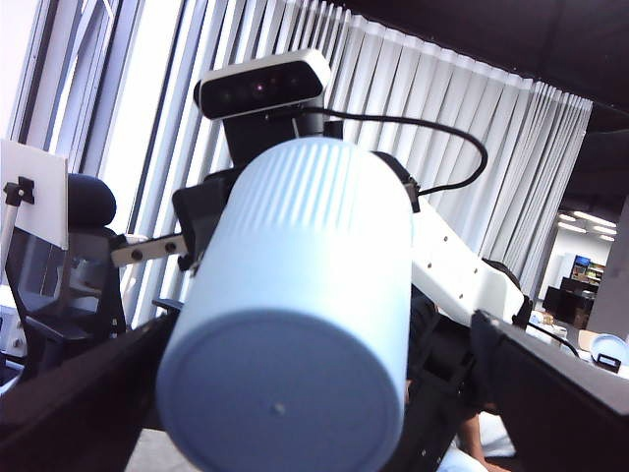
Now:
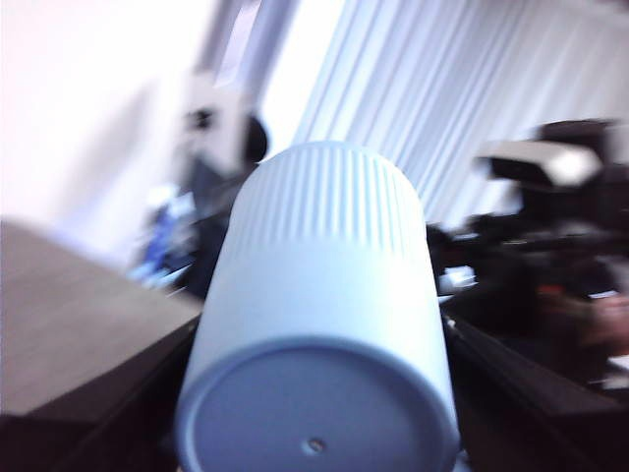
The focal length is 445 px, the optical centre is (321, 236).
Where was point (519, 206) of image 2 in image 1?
moved
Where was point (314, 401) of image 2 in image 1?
moved
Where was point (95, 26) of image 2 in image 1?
out of view
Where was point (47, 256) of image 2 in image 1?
out of view
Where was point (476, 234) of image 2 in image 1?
moved
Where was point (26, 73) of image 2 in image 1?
out of view
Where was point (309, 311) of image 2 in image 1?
moved
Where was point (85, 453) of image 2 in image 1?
on the gripper
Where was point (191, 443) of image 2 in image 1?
moved
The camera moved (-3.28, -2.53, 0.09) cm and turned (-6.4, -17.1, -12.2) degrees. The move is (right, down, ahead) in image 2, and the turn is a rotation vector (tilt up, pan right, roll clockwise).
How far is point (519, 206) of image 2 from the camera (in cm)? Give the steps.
In image 1: it moved, so can't triangulate
Depth ≈ 25.3 cm
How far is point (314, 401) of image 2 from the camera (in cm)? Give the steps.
In image 1: it moved, so can't triangulate
Depth ≈ 8.3 cm
